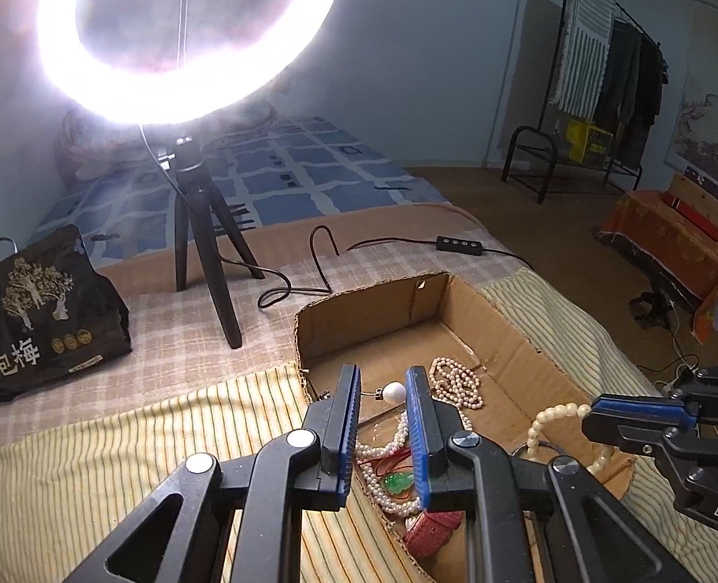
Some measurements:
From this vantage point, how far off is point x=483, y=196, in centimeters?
158.1
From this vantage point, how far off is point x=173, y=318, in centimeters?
33.3
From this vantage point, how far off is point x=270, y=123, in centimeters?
93.0
